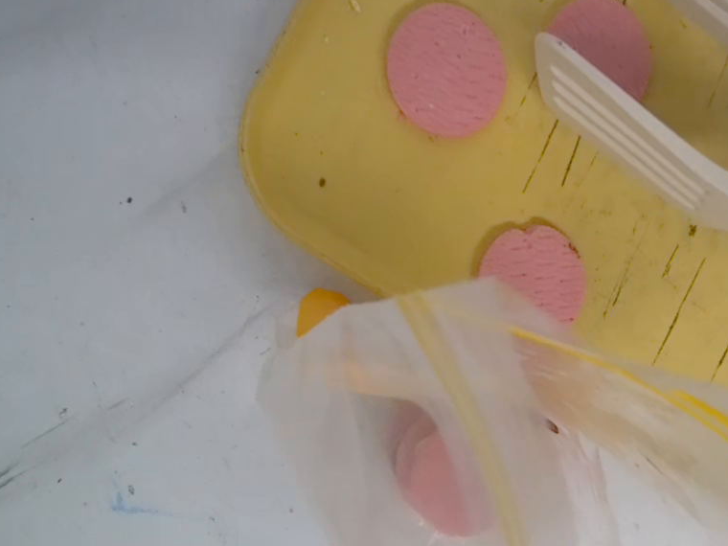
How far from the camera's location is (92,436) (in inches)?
9.95

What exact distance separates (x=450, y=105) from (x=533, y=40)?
39 mm

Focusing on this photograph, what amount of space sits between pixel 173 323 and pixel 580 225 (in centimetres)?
15.5

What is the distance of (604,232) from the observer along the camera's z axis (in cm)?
24.6

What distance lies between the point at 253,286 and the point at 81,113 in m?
0.074

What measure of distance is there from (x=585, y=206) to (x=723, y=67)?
7.6cm

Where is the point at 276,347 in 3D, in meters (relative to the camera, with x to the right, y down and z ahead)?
(-0.029, 0.027, 0.250)

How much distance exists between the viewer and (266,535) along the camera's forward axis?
0.834 feet

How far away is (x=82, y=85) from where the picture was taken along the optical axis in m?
0.247

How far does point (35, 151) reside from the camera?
0.248m

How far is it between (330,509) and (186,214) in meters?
0.114

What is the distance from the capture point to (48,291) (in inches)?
9.85

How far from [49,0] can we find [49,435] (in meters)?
0.135

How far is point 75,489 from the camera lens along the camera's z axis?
25.4 centimetres

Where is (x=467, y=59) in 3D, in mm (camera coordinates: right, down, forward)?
(40, -71, 240)

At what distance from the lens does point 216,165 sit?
0.248m

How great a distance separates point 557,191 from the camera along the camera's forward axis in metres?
0.245

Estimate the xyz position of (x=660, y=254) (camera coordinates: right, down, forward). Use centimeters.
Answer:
(12.1, -0.8, 24.5)
